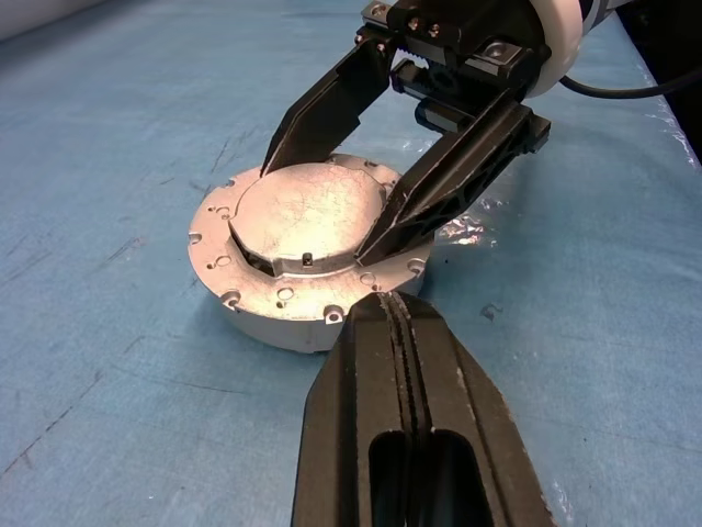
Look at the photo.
I need to know which is nearer the camera, the surface at (214, 382) or the surface at (64, 163). -> the surface at (214, 382)
Find out if the surface at (355, 255) is farther than 10 inches from the camera
True or false? -> false
i need the depth for the surface at (326, 208)
Measure in inches. -> 6.4 inches
How far does the surface at (182, 357) lie from the point of view of this shot (inches)? -> 6.8 inches
The surface at (245, 418): less than 3 inches from camera? True or false? -> false
